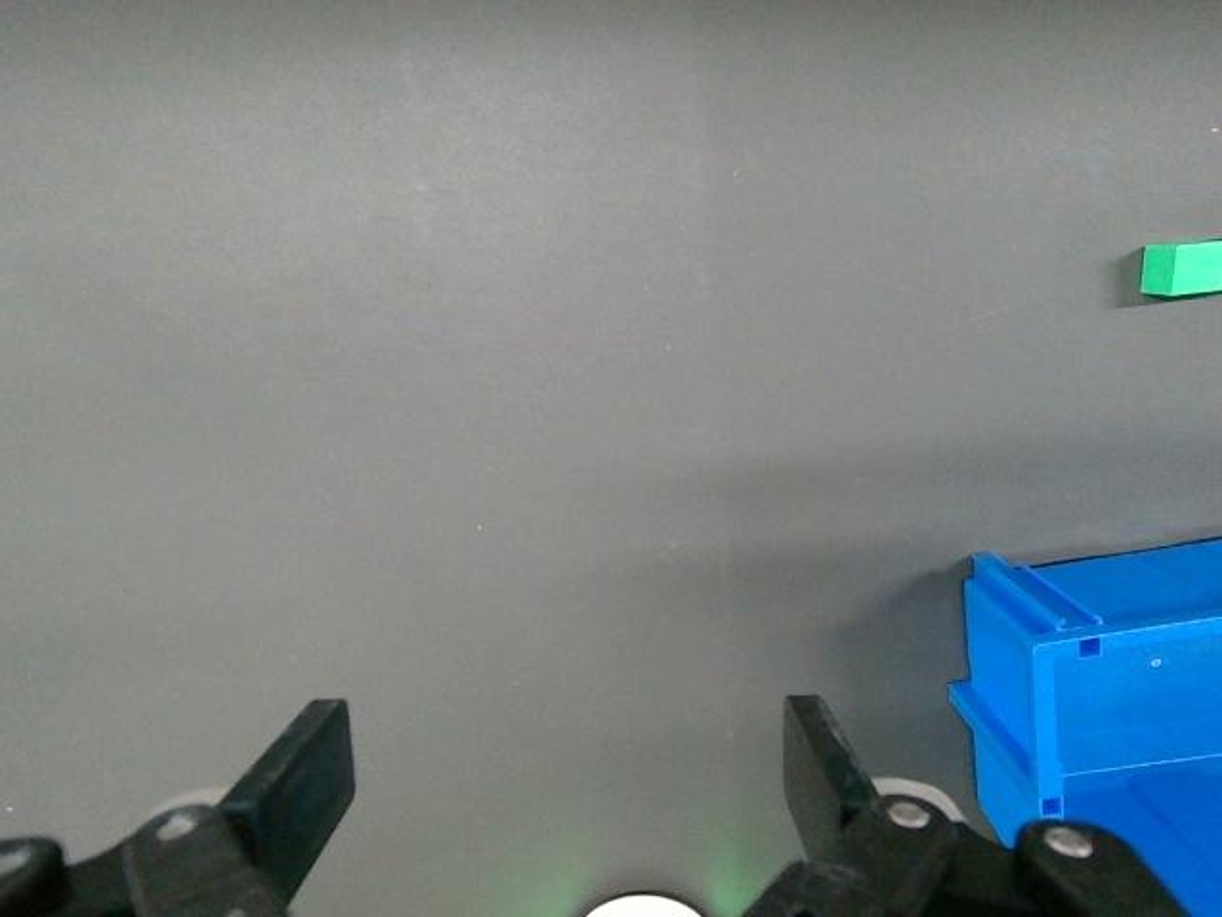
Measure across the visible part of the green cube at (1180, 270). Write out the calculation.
Actual span ≈ 3.6 cm
Opposite edges: (1180, 243), (1180, 295)
Span in pixels = 295 − 243 = 52 px
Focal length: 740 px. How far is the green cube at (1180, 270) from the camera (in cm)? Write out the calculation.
Depth = focal length × actual span / span in pixels = 740 × 3.6 / 52 = 51.2 cm
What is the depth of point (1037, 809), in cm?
50.3
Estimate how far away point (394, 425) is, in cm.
58.9
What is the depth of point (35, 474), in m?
0.605
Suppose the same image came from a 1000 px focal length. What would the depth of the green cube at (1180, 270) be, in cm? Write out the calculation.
Depth = focal length × actual span / span in pixels = 1000 × 3.6 / 52 = 69.2 cm
